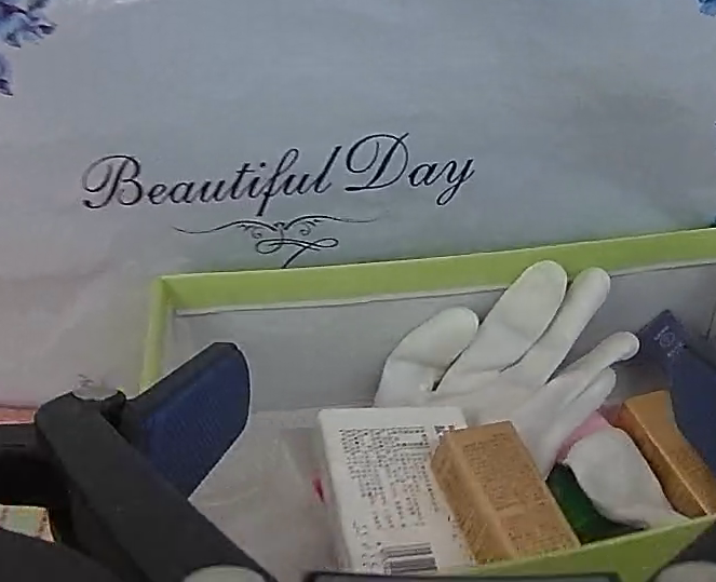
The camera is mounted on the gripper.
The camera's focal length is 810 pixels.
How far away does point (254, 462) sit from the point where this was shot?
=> Approximately 37.8 cm
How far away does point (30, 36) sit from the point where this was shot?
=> Approximately 30.0 cm
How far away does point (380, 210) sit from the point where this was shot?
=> Approximately 35.5 cm
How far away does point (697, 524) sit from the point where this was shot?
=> Approximately 23.7 cm
